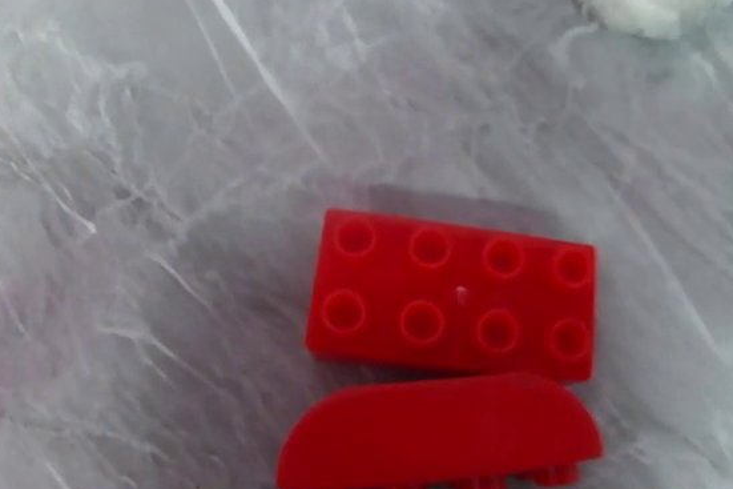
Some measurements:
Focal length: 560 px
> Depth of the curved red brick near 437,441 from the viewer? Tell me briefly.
About 3.9 inches.
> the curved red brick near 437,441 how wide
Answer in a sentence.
My estimate is 0.8 inches.
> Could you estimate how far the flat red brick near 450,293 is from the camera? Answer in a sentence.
I'd estimate 4.7 inches.
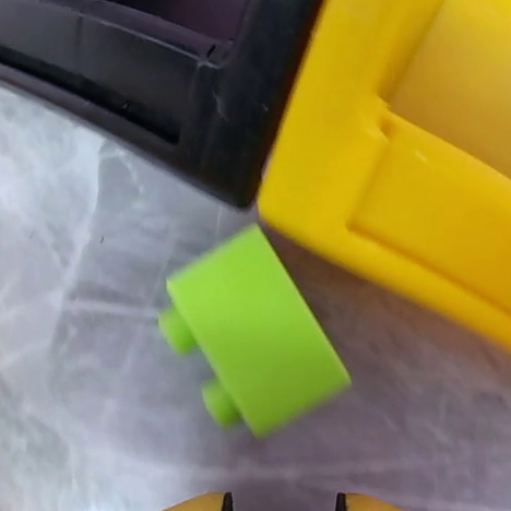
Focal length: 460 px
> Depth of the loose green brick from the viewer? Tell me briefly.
About 3.0 inches.
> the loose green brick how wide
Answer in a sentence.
My estimate is 0.8 inches.
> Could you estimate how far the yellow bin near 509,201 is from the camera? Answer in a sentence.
I'd estimate 2.4 inches.
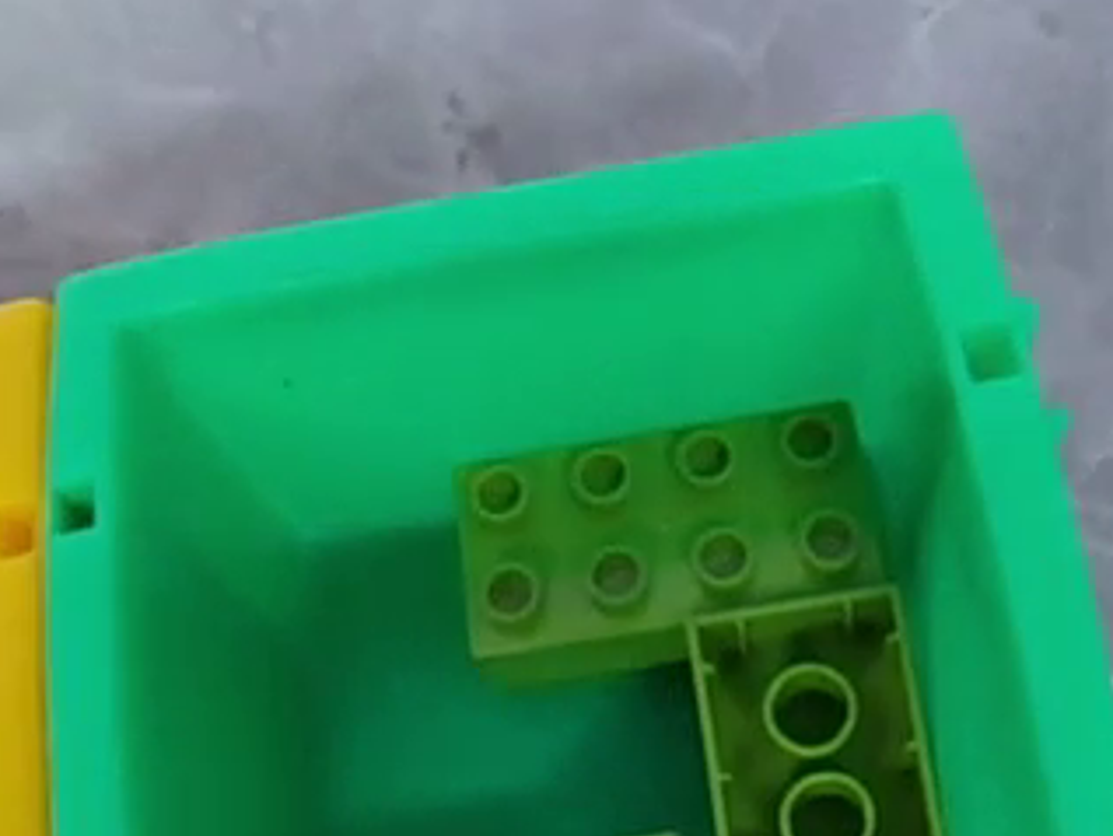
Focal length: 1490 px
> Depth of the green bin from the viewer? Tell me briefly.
About 8.0 inches.
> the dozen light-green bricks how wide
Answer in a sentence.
My estimate is 1.4 inches.
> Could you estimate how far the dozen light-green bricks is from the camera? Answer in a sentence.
I'd estimate 8.7 inches.
